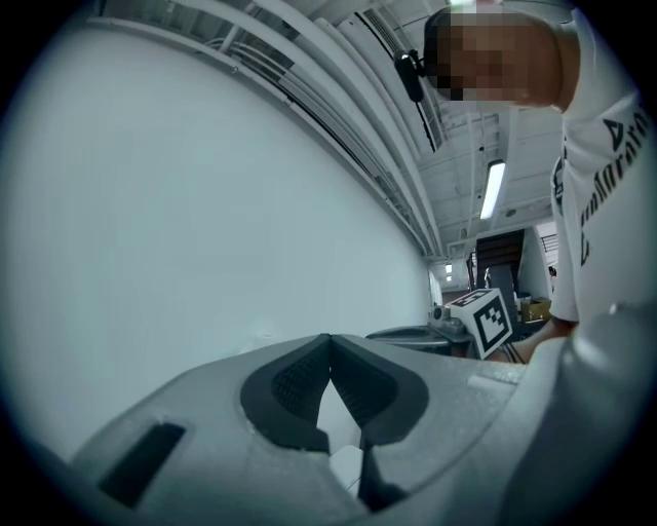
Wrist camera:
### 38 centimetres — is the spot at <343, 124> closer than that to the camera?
no

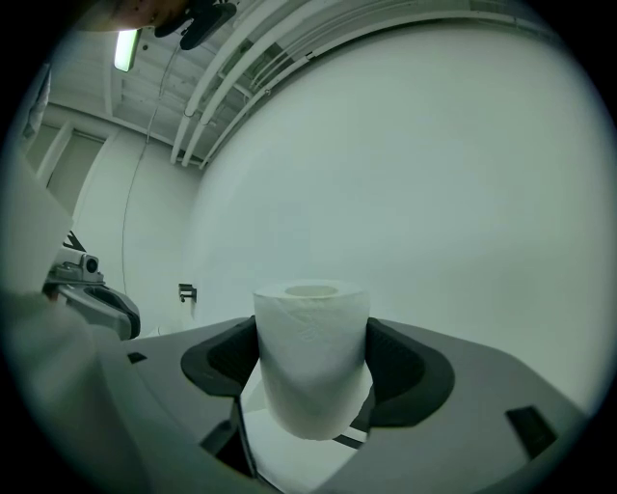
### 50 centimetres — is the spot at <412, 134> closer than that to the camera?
yes

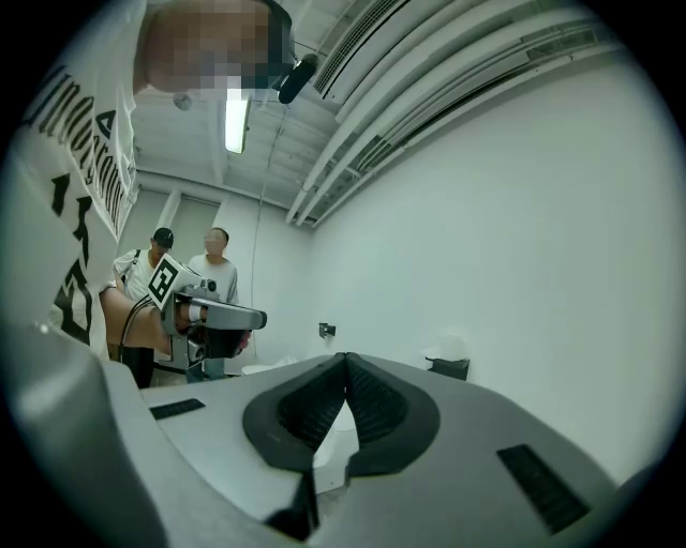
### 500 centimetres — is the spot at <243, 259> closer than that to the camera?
yes

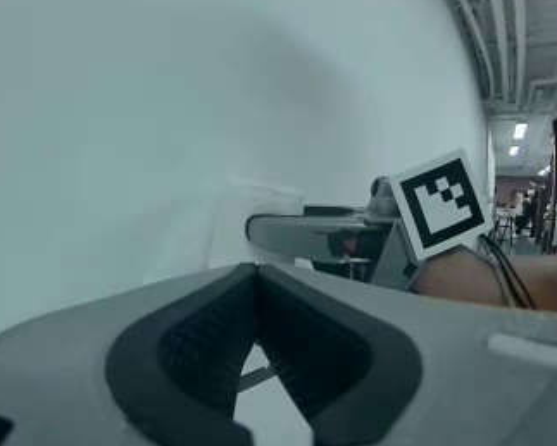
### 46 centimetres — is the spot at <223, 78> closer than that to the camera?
yes

